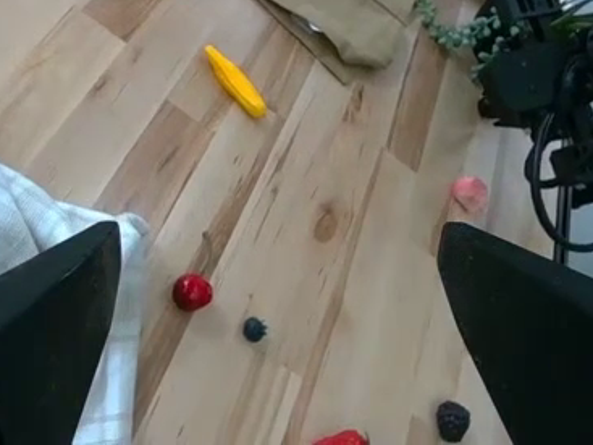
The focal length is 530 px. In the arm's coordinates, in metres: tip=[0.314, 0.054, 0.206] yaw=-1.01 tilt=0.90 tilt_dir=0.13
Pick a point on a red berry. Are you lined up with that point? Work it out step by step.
Red berry: at (193, 288)
Going straight down, the gripper lands at: (74, 345)
Gap right in the image ~ 0.060 m
Gap up in the image ~ 0.034 m
Image right, in the arm's axes = (cos(yaw), sin(yaw)) = (cos(-1.01), sin(-1.01)) = (0.532, -0.847)
Image up, in the arm's axes = (-sin(yaw), cos(yaw)) = (0.847, 0.532)
Move = gap right * image right + gap up * image up = 0.060 * (0.532, -0.847) + 0.034 * (0.847, 0.532) = (0.061, -0.033) m
Goal = tip + move = (0.314, 0.054) + (0.061, -0.033) = (0.375, 0.021) m
Distance to move = sqrt(0.061**2 + (-0.033)**2) = 0.069 m
Lined up (within 0.02 m)? 0.069 >= 0.02, so no
